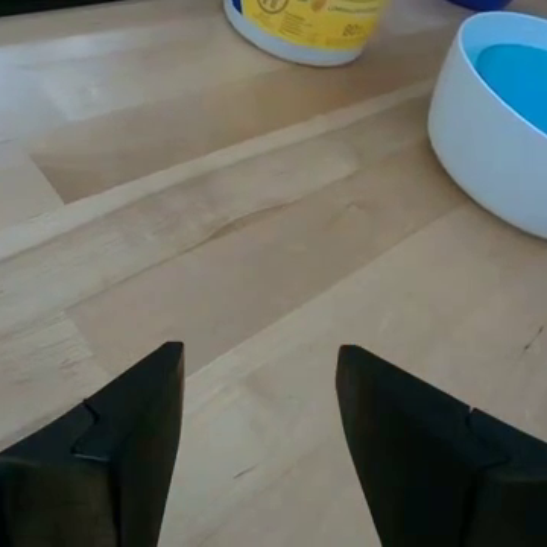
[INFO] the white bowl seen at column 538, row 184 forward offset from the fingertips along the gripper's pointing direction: 140mm
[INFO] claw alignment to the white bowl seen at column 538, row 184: 146mm right, 18mm up
